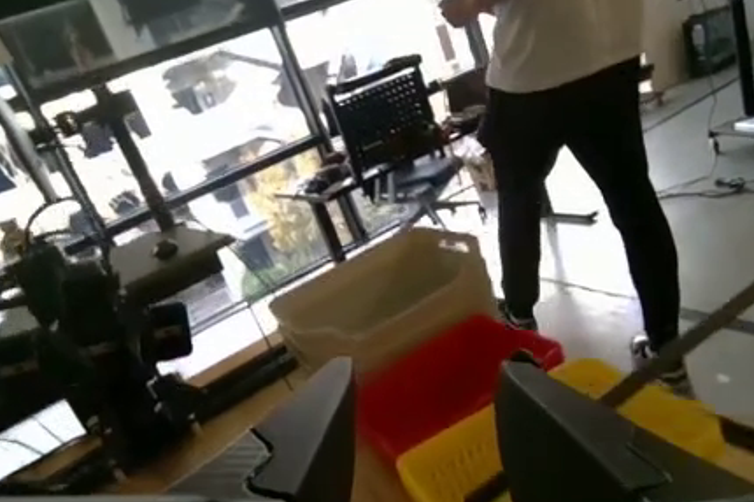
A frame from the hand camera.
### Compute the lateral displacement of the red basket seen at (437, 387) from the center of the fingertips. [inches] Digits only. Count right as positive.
1.7

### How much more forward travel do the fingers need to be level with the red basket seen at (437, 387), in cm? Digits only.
34.6

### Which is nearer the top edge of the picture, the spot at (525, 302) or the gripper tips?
the spot at (525, 302)

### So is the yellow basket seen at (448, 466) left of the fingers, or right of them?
right

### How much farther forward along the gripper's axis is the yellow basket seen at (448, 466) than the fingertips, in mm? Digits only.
194

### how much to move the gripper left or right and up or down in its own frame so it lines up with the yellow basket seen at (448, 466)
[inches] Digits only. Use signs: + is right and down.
1.3, 6.8

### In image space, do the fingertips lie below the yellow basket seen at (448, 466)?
no

